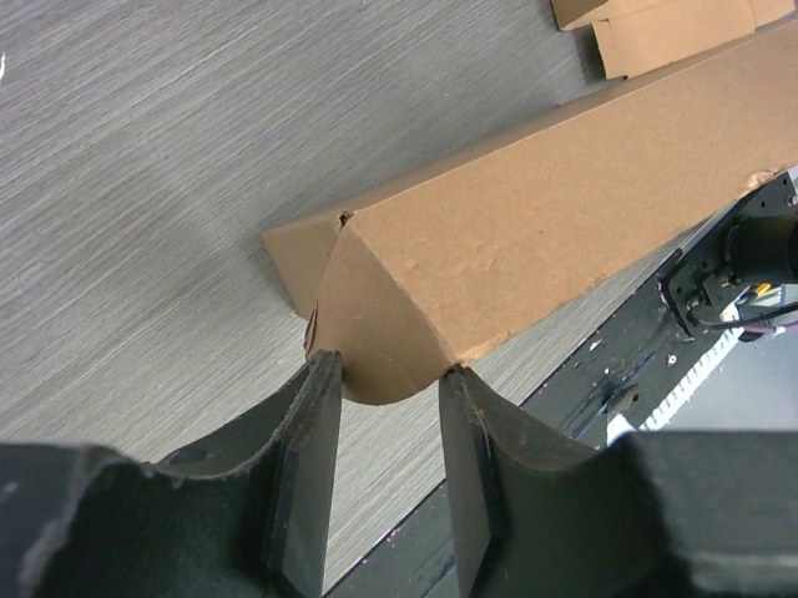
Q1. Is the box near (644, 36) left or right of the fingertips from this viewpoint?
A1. Right

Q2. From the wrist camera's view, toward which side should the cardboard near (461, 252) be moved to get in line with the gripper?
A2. Left

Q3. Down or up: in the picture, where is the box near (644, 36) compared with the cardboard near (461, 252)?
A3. Up

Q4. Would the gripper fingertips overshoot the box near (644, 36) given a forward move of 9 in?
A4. No

